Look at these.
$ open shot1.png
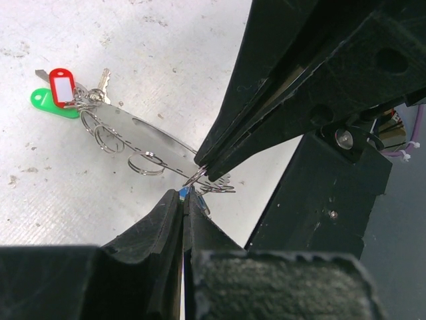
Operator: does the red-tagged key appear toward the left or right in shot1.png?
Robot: Left
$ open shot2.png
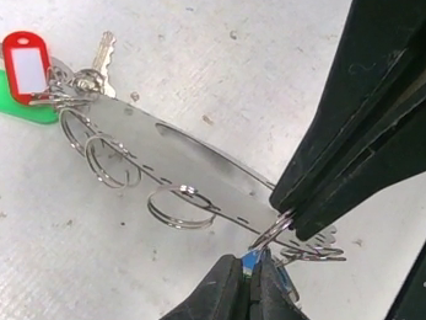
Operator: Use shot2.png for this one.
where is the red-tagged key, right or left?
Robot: Left
